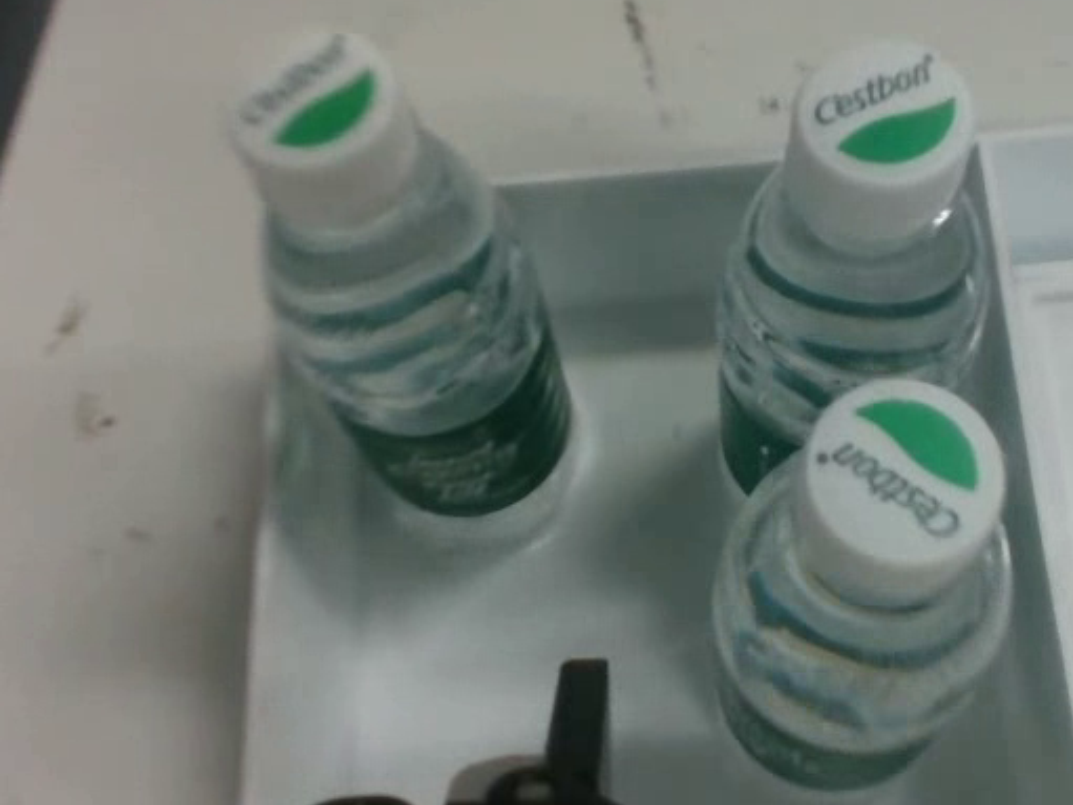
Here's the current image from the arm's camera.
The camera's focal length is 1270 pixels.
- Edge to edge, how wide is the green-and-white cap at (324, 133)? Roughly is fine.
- 0.03 m
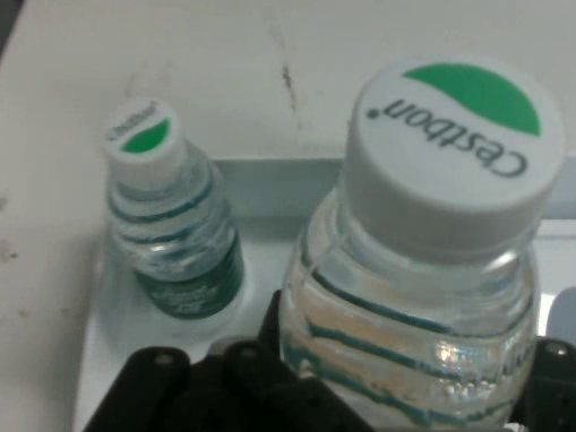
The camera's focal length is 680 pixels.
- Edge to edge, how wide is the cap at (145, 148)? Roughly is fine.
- 0.03 m
